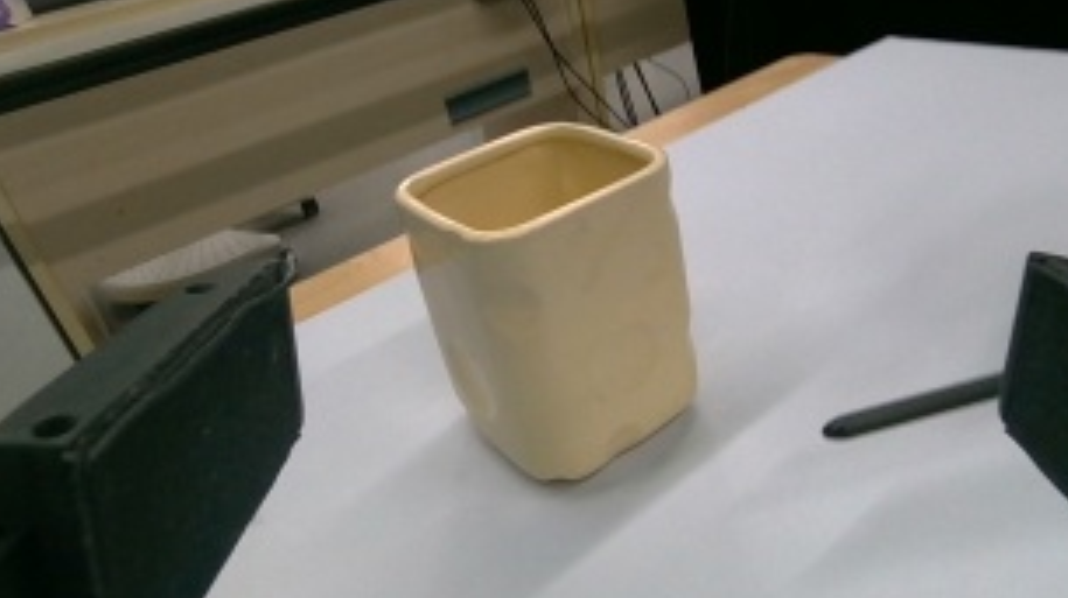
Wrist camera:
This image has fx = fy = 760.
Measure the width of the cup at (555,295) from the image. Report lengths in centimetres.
Roughly 9.3 centimetres.
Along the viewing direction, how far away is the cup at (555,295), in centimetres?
About 24.1 centimetres.
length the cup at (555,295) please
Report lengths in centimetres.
Around 13.1 centimetres long.
